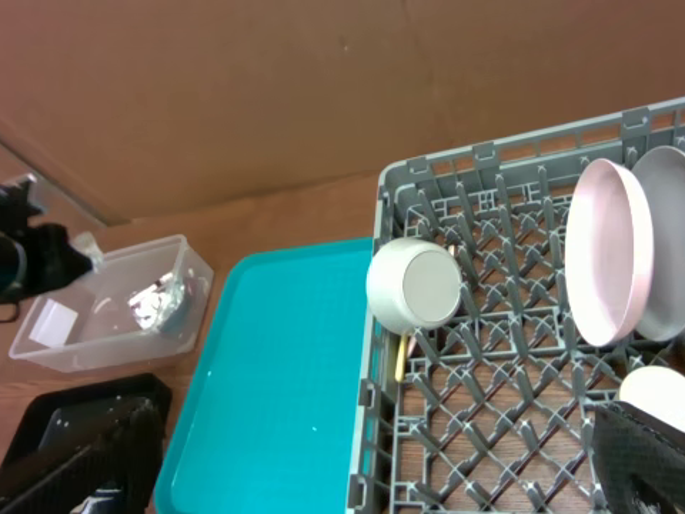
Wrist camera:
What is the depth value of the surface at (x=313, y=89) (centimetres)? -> Somewhere near 72.3 cm.
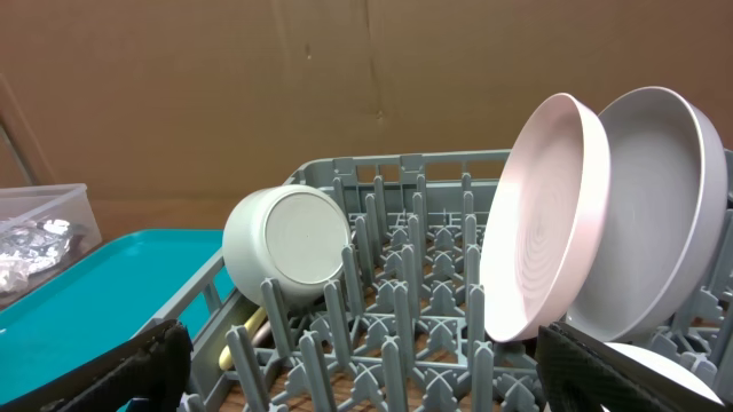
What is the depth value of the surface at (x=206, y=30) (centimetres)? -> Somewhere near 60.6 cm.
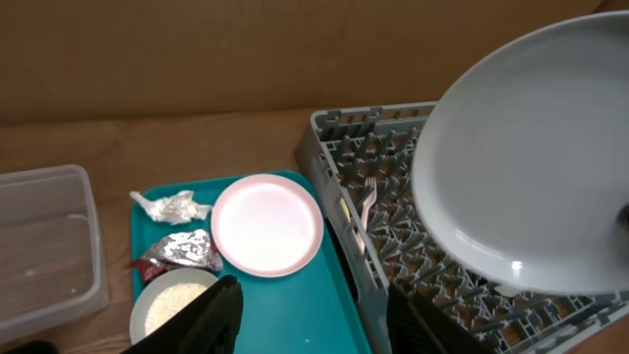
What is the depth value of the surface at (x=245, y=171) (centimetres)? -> Somewhere near 60.1 cm.
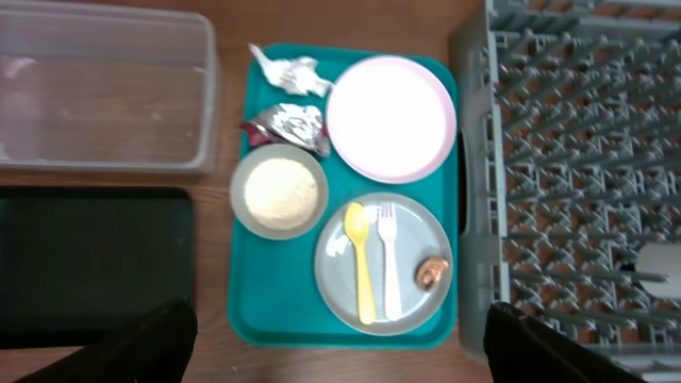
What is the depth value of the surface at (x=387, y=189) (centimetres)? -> Somewhere near 49.1 cm.
